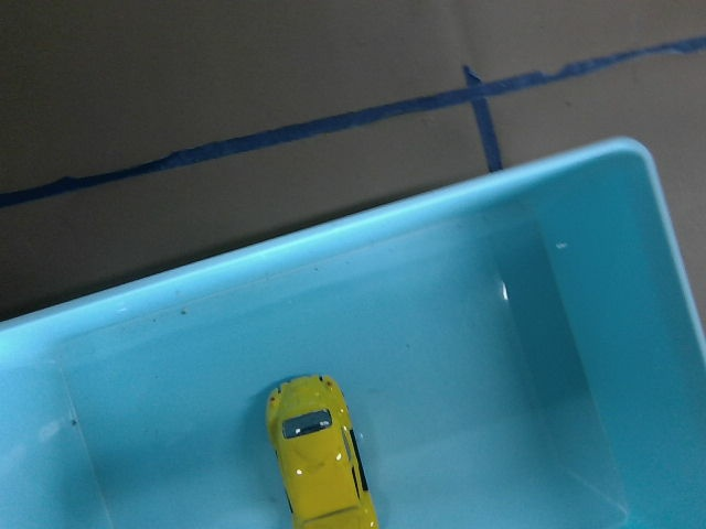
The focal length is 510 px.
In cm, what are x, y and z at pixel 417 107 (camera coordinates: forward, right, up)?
(32.4, 4.0, 9.9)

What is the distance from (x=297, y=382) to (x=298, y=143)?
146mm

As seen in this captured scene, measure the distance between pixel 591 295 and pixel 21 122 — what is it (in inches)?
13.86

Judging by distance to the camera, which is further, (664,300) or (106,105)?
(106,105)

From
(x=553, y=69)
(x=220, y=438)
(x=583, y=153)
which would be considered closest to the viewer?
(x=583, y=153)

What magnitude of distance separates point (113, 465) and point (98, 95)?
22.1 centimetres

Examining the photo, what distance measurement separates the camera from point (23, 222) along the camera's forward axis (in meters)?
0.301

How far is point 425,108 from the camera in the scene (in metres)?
0.325

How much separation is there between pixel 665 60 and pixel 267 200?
280mm

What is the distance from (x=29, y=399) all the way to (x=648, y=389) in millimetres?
332

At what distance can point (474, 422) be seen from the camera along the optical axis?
316 millimetres

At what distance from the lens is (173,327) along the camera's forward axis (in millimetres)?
304

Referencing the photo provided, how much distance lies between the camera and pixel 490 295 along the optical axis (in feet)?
1.052

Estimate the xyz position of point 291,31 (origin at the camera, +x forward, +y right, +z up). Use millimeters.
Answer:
(320, -39, 145)

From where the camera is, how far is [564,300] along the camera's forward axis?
0.323m

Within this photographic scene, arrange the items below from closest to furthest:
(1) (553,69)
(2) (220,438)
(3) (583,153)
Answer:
(3) (583,153) → (2) (220,438) → (1) (553,69)

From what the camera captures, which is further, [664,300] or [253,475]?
[253,475]

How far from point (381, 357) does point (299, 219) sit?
0.324 feet

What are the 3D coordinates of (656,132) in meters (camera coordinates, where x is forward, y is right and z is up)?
(0.337, 0.200, 0.086)

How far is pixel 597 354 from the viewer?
30.7 centimetres

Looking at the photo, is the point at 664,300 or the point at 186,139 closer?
the point at 664,300

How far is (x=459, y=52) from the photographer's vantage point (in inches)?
12.91

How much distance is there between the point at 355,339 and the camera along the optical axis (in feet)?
1.026
